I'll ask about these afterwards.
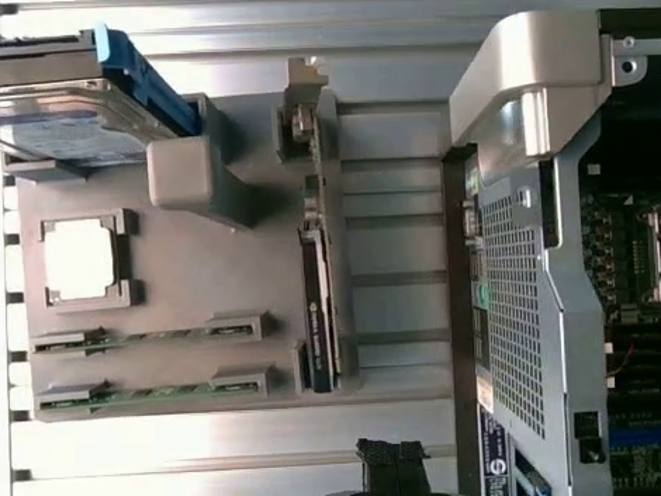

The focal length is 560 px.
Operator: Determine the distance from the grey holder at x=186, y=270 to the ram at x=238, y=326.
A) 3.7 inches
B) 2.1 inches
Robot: B)
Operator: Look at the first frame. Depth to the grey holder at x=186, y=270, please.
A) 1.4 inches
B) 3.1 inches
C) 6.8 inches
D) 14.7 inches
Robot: D)
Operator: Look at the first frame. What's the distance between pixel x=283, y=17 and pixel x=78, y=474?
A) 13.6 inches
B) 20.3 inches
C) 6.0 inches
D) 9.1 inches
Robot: A)
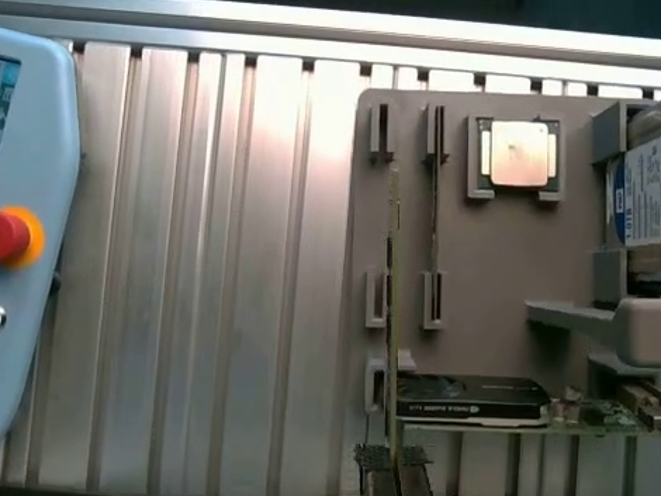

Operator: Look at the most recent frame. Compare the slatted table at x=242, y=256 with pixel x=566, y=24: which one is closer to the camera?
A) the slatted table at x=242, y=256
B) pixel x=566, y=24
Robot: A)
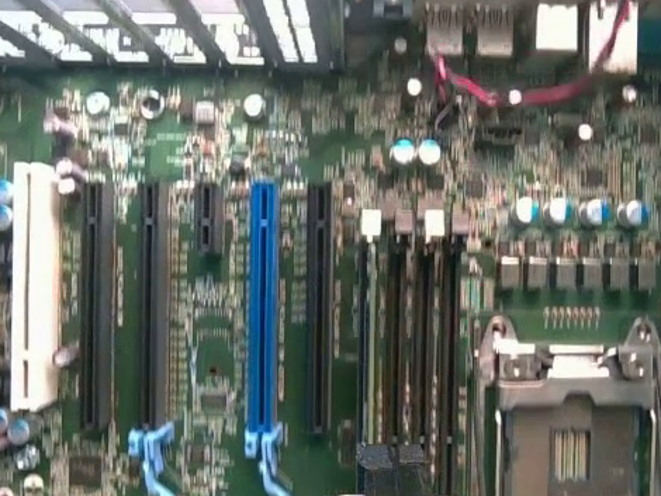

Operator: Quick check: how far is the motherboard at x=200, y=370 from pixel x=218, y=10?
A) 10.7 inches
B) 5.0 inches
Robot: B)
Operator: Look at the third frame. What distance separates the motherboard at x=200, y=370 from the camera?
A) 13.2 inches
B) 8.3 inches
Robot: B)
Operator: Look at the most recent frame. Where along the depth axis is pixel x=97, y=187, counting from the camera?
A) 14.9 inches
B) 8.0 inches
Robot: B)
